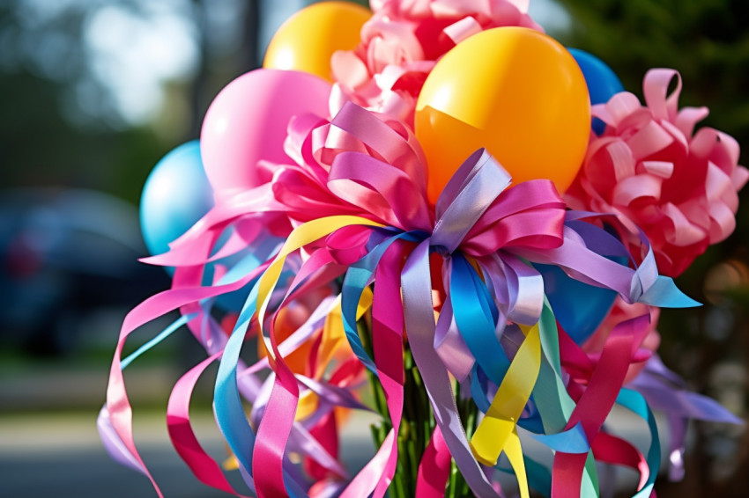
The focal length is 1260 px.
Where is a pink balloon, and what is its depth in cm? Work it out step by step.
Location: (255, 124)
Edges: (207, 175), (303, 73)
Apparent span = √((303 - 207)² + (175 - 73)²) = 140 px
Actual span ≈ 11.8 cm
Depth = focal length · actual span / apparent span = 1260 · 11.8 / 140 = 106.2 cm
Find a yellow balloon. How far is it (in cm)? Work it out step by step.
Location: (505, 108)
Edges: (417, 113), (588, 103)
Apparent span = √((588 - 417)² + (113 - 103)²) = 171 px
Actual span ≈ 12.9 cm
Depth = focal length · actual span / apparent span = 1260 · 12.9 / 171 = 95.1 cm
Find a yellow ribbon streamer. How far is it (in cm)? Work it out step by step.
Location: (509, 408)
Edges: (493, 465), (536, 324)
Apparent span = √((536 - 493)² + (465 - 324)²) = 147 px
Actual span ≈ 10.8 cm
Depth = focal length · actual span / apparent span = 1260 · 10.8 / 147 = 92.6 cm
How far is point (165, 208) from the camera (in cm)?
113.9
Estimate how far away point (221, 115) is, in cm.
107.2
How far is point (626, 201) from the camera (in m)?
0.999
